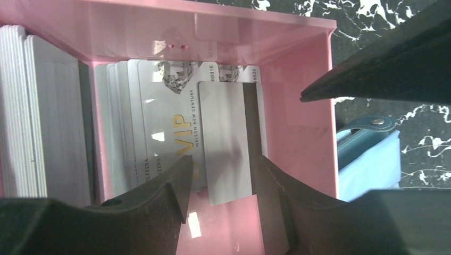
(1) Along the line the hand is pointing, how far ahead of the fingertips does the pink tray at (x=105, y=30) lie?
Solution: 1.5 cm
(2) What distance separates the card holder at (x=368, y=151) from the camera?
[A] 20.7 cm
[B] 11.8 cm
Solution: A
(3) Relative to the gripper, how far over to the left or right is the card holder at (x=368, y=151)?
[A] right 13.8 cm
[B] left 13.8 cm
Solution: A
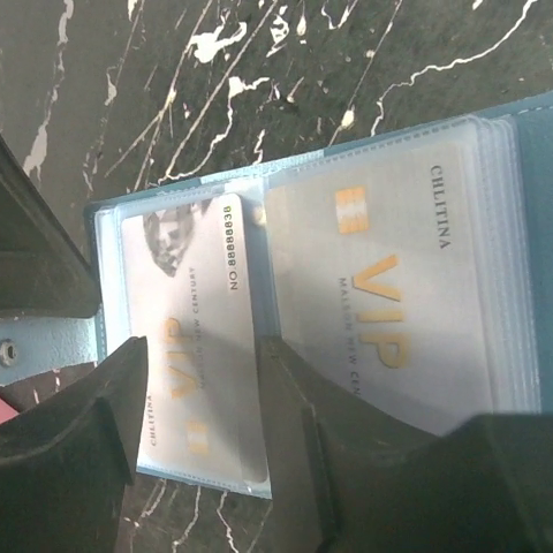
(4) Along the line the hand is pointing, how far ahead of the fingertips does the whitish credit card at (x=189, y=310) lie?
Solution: 1.2 cm
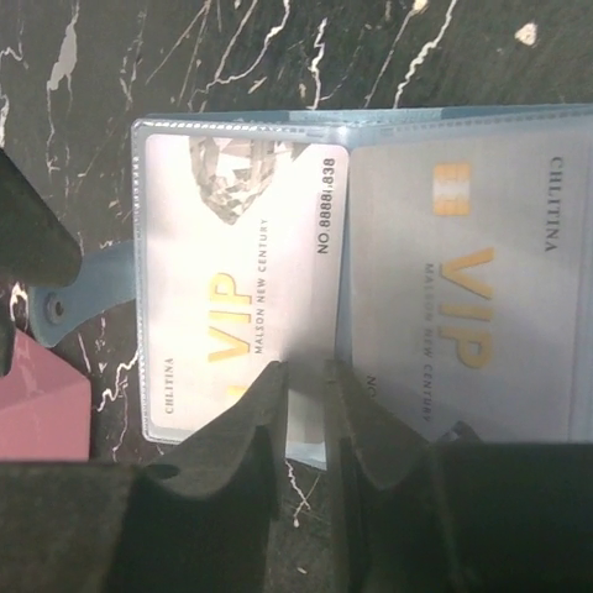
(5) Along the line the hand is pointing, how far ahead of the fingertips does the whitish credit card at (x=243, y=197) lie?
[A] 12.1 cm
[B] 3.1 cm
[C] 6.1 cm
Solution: B
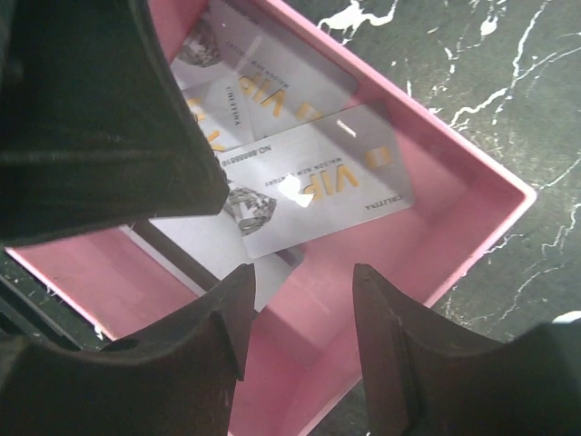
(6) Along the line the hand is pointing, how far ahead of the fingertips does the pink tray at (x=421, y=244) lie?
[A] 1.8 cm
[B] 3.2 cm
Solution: B
